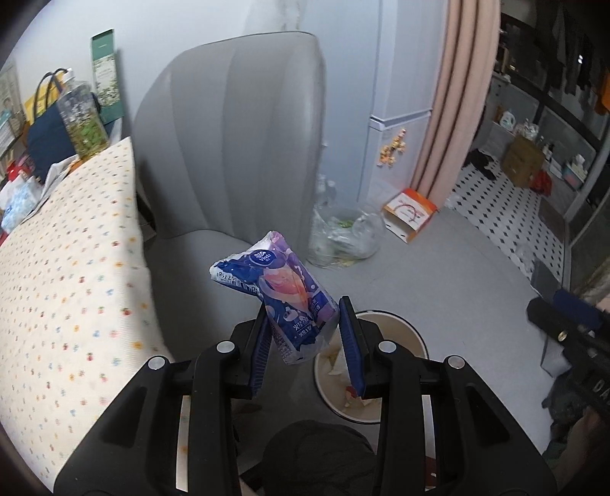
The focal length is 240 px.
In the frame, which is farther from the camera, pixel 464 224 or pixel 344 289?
pixel 464 224

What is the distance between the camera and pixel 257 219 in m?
0.48

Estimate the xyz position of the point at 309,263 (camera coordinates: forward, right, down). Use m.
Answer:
(1.048, 0.021, 0.084)

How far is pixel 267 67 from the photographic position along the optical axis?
298mm

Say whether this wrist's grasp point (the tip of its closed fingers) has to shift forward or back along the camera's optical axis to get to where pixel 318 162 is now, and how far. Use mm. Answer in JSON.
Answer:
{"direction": "forward", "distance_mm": 172}

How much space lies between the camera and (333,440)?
24.5 cm

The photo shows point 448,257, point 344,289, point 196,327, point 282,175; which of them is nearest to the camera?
point 282,175

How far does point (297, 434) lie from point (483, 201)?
6.043 ft

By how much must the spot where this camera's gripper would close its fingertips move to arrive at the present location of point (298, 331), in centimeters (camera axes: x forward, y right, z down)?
(-2.6, -0.3, 0.6)

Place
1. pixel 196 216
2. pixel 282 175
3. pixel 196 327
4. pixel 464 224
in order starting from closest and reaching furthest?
1. pixel 282 175
2. pixel 196 327
3. pixel 196 216
4. pixel 464 224

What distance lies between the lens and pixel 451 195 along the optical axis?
137.6 centimetres

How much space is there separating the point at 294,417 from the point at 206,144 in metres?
0.86

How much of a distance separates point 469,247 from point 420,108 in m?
0.80

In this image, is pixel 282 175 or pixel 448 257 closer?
pixel 282 175

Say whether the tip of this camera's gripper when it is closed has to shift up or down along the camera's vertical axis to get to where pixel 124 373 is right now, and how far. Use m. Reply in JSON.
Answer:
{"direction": "down", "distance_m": 0.060}

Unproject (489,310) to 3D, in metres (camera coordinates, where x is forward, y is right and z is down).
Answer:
(0.857, 0.910, 0.326)

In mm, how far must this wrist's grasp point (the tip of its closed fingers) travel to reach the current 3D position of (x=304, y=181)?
213

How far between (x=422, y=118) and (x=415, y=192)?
0.45 metres

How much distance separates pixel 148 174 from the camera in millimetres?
466

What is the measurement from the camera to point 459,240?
112.2 centimetres

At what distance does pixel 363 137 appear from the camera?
2.651 feet

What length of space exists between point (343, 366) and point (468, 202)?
56.30 inches

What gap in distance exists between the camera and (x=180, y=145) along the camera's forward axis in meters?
0.45

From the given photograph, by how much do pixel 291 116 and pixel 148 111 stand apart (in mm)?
376

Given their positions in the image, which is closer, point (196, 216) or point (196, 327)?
point (196, 327)

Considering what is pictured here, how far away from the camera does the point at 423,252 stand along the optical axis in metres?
1.08

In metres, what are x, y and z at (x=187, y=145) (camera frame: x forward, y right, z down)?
(0.446, -0.263, -0.220)
